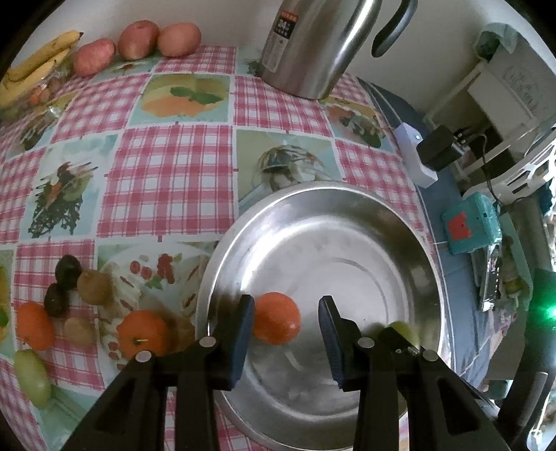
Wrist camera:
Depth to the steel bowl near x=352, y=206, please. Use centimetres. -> 19.6cm
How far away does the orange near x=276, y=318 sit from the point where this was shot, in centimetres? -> 12.5cm
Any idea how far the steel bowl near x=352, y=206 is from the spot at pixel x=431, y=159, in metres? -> 0.184m
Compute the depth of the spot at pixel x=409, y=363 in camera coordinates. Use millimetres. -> 60mm
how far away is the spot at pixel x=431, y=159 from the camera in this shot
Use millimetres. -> 254mm
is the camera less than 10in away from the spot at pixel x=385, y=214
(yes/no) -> yes
